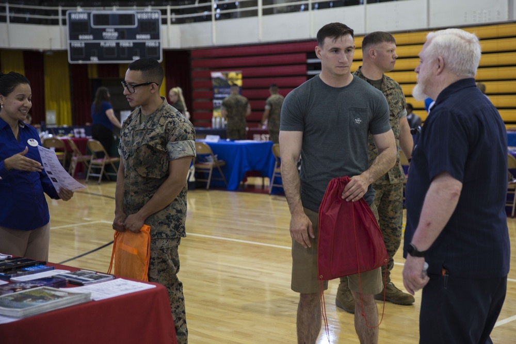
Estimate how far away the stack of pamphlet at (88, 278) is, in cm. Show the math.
Edges: (55, 276), (114, 276)
Real span: about 21.6 cm
Apparent span = 114 - 55 = 59 px
Focal length: about 610 px
Depth = focal length * real span / apparent span = 610 * 21.6 / 59 = 223.3 cm
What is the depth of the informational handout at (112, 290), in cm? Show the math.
Edges: (69, 289), (155, 286)
Real span: about 29.7 cm
Apparent span = sqrt((155 - 69)^2 + (289 - 286)^2) = 86 px
Depth = focal length * real span / apparent span = 610 * 29.7 / 86 = 210.7 cm
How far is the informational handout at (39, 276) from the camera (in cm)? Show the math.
Edges: (10, 280), (67, 270)
Real span: about 21.5 cm
Apparent span = sqrt((67 - 10)^2 + (280 - 270)^2) = 58 px
Depth = focal length * real span / apparent span = 610 * 21.5 / 58 = 226.1 cm
